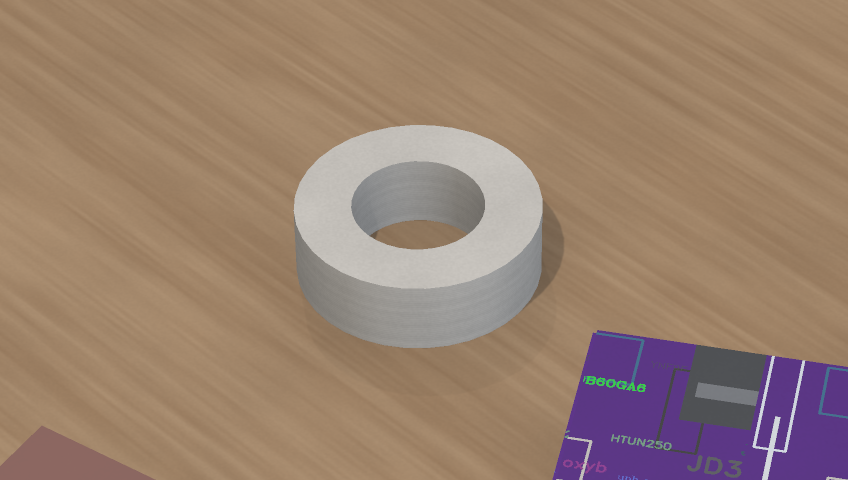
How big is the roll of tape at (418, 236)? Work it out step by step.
Physical size ≈ 5.8 cm
Endpoints: (295, 236), (541, 236)
Size in pixels = 541 - 295 = 246 px
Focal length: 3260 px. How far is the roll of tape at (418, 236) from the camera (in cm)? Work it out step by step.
Distance from the camera = focal length · physical size / size in pixels = 3260 · 5.8 / 246 = 76.9 cm
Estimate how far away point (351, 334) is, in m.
0.770
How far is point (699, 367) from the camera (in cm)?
72.3
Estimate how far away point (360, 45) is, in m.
0.852
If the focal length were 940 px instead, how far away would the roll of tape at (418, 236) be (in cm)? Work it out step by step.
Distance from the camera = focal length · physical size / size in pixels = 940 · 5.8 / 246 = 22.2 cm
